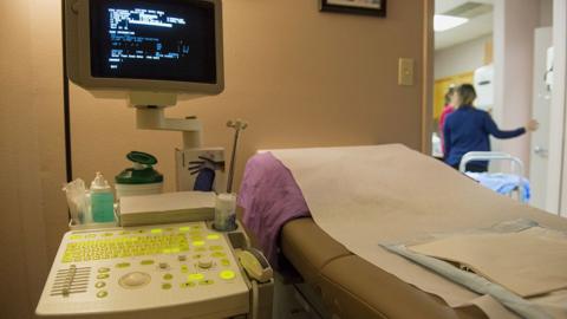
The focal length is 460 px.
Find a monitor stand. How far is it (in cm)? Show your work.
Location: (158, 118)
Edge pixels: (129, 95), (200, 138)
Size in pixels = sqrt((200 - 129)**2 + (138 - 95)**2) = 83 px
Physical size ~ 26.4 cm
Distance = focal length * physical size / size in pixels = 460 * 26.4 / 83 = 146.3 cm
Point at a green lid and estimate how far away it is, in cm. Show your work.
Location: (139, 170)
Edge pixels: (115, 177), (156, 162)
Size in pixels = sqrt((156 - 115)**2 + (177 - 162)**2) = 44 px
Physical size ~ 14.0 cm
Distance = focal length * physical size / size in pixels = 460 * 14.0 / 44 = 146.4 cm
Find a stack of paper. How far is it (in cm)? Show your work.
Location: (167, 208)
Edge pixels: (121, 212), (214, 204)
Size in pixels = sqrt((214 - 121)**2 + (212 - 204)**2) = 93 px
Physical size ~ 27.6 cm
Distance = focal length * physical size / size in pixels = 460 * 27.6 / 93 = 136.5 cm
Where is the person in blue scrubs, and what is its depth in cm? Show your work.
Location: (473, 130)
Edge pixels: (445, 162), (488, 114)
Size in pixels = sqrt((488 - 445)**2 + (162 - 114)**2) = 64 px
Physical size ~ 55.1 cm
Distance = focal length * physical size / size in pixels = 460 * 55.1 / 64 = 396.0 cm
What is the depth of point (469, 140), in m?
3.92
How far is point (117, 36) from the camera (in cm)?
130.1
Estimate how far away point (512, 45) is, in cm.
449.2
